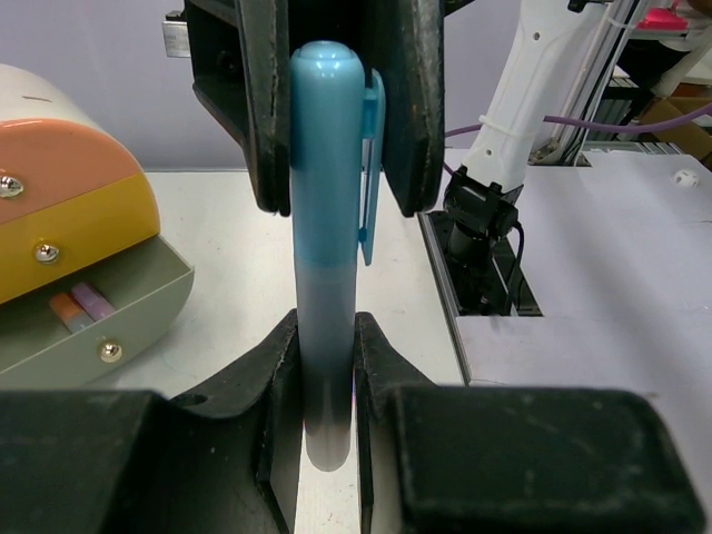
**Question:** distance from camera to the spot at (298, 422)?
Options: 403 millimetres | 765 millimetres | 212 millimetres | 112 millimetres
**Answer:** 112 millimetres

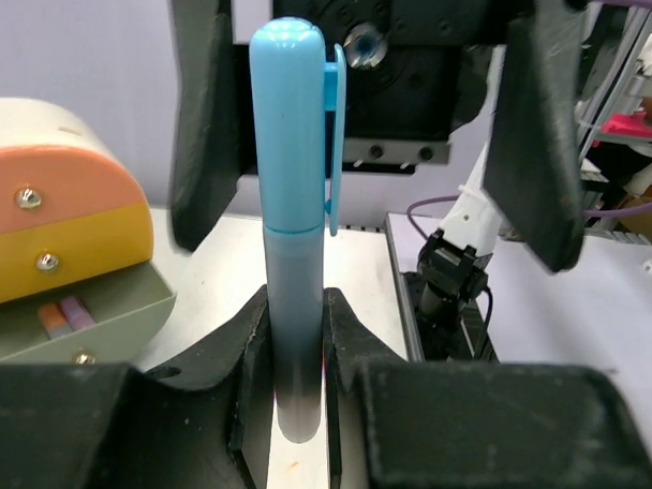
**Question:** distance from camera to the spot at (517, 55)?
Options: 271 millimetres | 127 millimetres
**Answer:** 127 millimetres

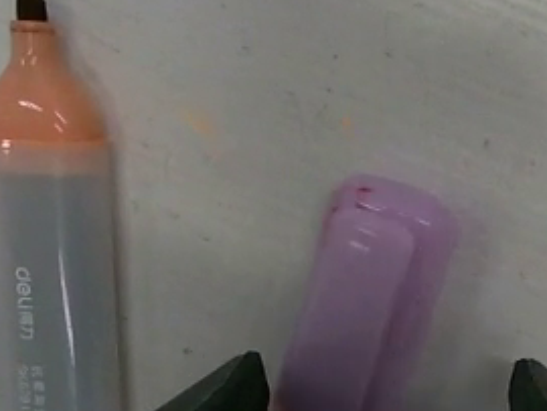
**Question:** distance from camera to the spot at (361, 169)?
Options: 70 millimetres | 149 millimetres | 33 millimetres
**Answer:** 149 millimetres

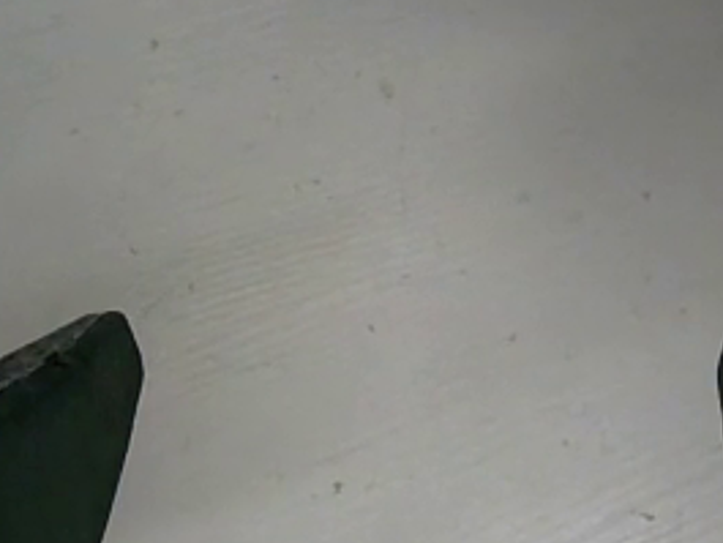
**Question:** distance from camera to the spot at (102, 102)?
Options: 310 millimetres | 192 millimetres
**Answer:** 310 millimetres

